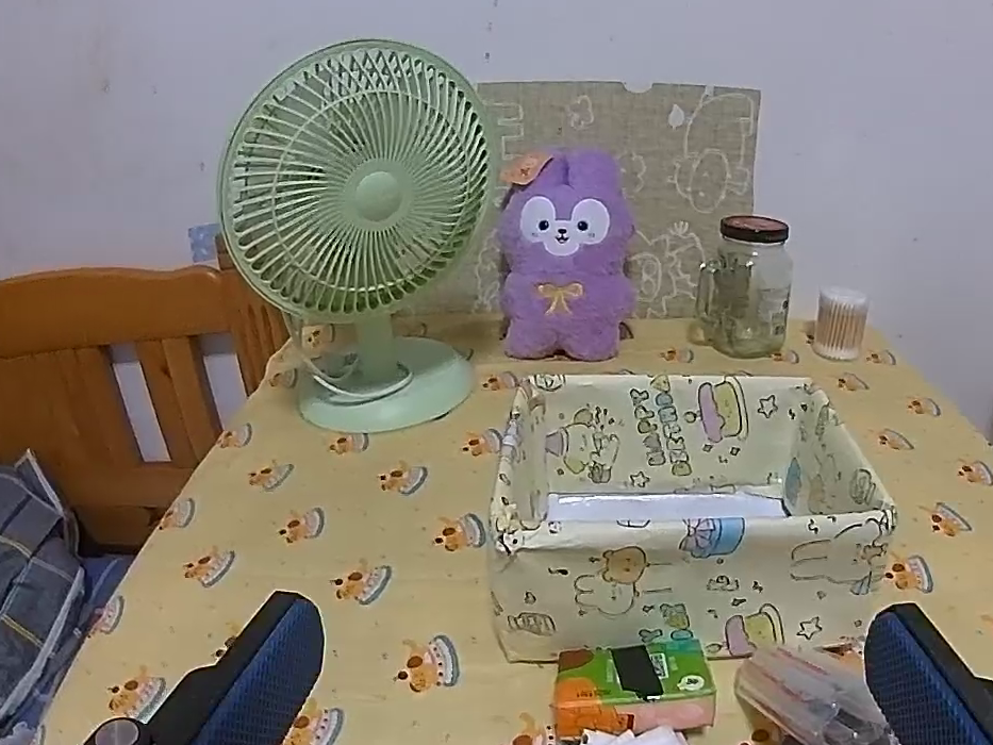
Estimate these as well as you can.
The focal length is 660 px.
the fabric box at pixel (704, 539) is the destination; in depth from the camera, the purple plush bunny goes closer
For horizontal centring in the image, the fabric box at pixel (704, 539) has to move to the left.
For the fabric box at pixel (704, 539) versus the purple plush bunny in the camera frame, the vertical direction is down.
